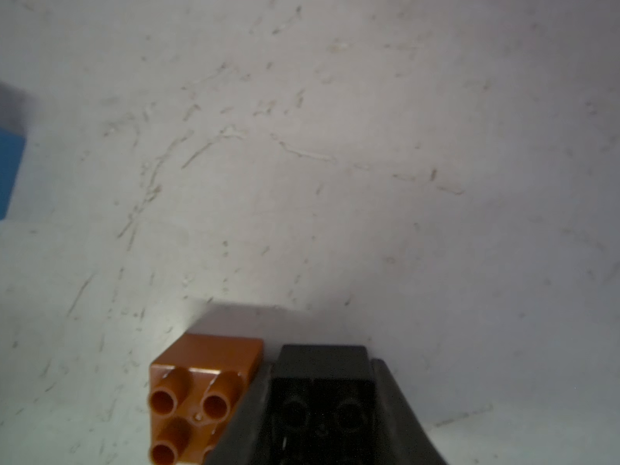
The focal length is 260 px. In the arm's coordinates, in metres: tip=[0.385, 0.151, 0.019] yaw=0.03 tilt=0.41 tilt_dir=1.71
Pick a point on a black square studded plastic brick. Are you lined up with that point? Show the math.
Black square studded plastic brick: at (323, 383)
Going straight down, the gripper lands at: (321, 376)
Gap right in the image ≈ 0.001 m
Gap up in the image ≈ 0.008 m, ignoring height (the point only appears below the landing spot because of the viewpoint)
Image right, in the arm's axes = (cos(yaw), sin(yaw)) = (cos(0.03), sin(0.03)) = (1.000, 0.030)
Image up, in the arm's axes = (-sin(yaw), cos(yaw)) = (-0.030, 1.000)
Move = gap right × image right + gap up × image up = 0.001 × (1.000, 0.030) + 0.008 × (-0.030, 1.000) = (0.001, 0.008) m
Goal = tip + move = (0.385, 0.151) + (0.001, 0.008) = (0.386, 0.159) m
Distance to move = √(0.001² + 0.008²) = 0.008 m
Lined up (within 0.02 m)? 0.008 < 0.02, so yes
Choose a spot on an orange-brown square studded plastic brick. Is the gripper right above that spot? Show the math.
Orange-brown square studded plastic brick: at (204, 374)
Going straight down, the gripper lands at: (321, 376)
Gap right in the image ≈ -0.037 m
Gap up in the image ≈ 0.008 m
Image right, in the arm's axes = (cos(yaw), sin(yaw)) = (cos(0.03), sin(0.03)) = (1.000, 0.030)
Image up, in the arm's axes = (-sin(yaw), cos(yaw)) = (-0.030, 1.000)
Move = gap right × image right + gap up × image up = -0.037 × (1.000, 0.030) + 0.008 × (-0.030, 1.000) = (-0.037, 0.007) m
Goal = tip + move = (0.385, 0.151) + (-0.037, 0.007) = (0.348, 0.158) m
Distance to move = √((-0.037)² + 0.007²) = 0.038 m
Lined up (within 0.02 m)? 0.038 ≥ 0.02, so no
